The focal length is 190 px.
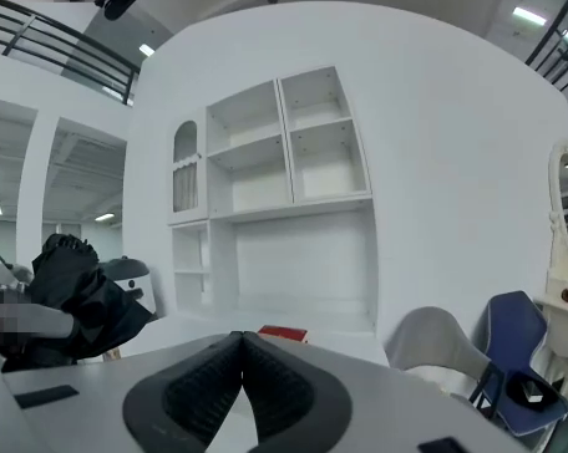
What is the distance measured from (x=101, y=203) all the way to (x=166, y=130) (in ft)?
13.24

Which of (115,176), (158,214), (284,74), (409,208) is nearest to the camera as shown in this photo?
(409,208)

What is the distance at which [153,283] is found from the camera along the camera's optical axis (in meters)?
1.25

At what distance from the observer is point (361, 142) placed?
698 millimetres

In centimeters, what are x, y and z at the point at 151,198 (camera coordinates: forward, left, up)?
(132.3, 110.1, 25.6)

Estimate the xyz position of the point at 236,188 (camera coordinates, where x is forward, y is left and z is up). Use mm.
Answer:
(1095, 282, 232)

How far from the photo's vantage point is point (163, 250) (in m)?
1.23

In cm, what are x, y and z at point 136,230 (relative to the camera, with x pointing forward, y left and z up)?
(136.1, 131.7, -2.4)

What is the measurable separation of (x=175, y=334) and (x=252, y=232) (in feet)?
2.18

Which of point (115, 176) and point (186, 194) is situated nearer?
point (186, 194)

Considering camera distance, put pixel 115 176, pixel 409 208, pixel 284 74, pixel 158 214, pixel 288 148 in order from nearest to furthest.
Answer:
pixel 288 148, pixel 409 208, pixel 284 74, pixel 158 214, pixel 115 176

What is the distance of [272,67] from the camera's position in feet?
3.58

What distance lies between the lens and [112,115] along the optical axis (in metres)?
1.37

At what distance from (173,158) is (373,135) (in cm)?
110.0

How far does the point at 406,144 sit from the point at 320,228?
0.62 metres

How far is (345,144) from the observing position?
92.1 centimetres

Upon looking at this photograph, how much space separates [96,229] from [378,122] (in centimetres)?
708.6

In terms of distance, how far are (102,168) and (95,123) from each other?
49.72 inches

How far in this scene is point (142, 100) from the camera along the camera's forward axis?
1549 mm

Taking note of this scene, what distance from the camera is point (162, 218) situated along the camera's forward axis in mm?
1261

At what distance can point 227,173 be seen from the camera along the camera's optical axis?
3.463ft

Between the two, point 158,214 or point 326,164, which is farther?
point 158,214

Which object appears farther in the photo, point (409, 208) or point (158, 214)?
point (158, 214)
